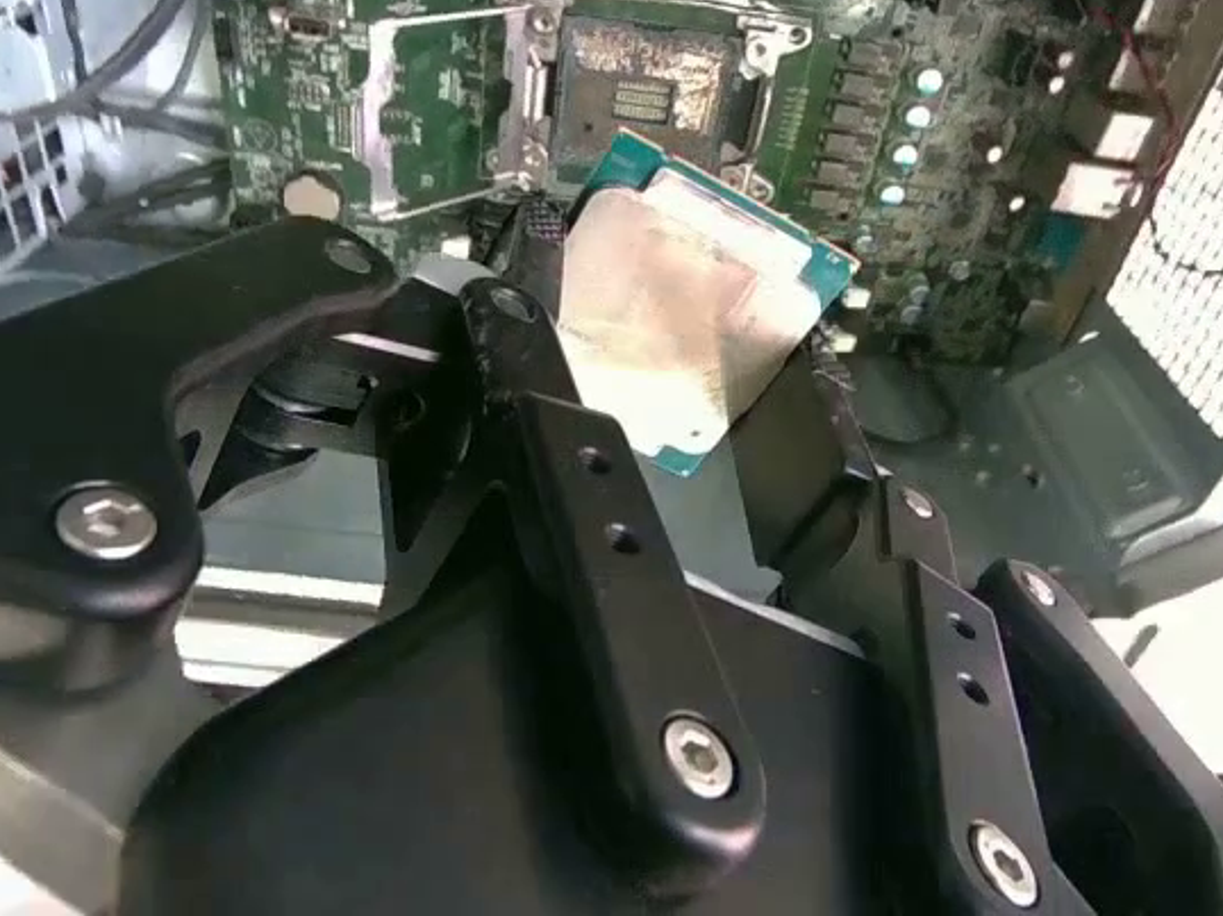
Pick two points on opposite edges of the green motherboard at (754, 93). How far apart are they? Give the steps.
Physical size ≈ 28.7 cm
Endpoints: (223, 93), (1074, 93)
Apparent size = 1074 − 223 = 851 px
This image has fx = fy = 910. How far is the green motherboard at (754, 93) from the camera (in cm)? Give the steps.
Distance from the camera = focal length × physical size / apparent size = 910 × 28.7 / 851 = 30.7 cm
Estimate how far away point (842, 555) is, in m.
0.114
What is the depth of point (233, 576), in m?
0.228
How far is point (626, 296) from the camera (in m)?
0.142
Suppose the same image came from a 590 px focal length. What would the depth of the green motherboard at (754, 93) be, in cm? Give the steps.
Distance from the camera = focal length × physical size / apparent size = 590 × 28.7 / 851 = 19.9 cm
